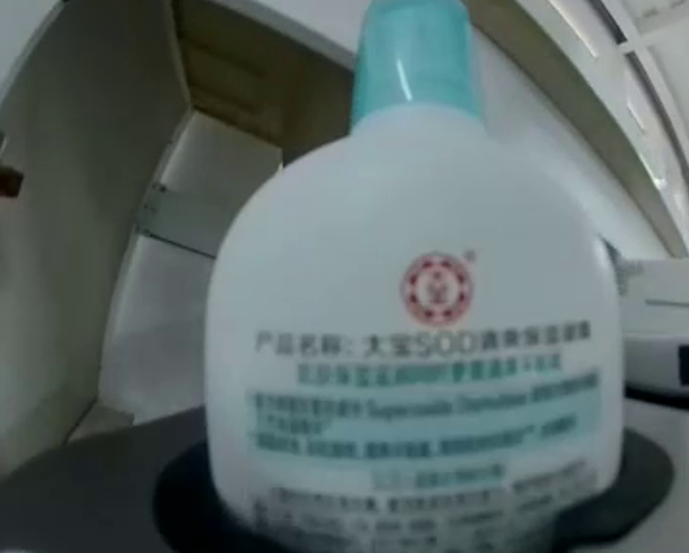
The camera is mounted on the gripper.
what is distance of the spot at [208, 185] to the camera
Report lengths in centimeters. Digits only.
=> 52.2
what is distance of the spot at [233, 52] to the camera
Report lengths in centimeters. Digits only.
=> 28.7
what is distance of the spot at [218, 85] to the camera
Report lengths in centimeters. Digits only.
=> 37.5
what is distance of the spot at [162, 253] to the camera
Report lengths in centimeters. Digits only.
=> 50.1
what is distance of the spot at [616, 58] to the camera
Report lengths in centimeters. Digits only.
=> 116.4
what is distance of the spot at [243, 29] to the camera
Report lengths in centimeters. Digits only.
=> 24.1
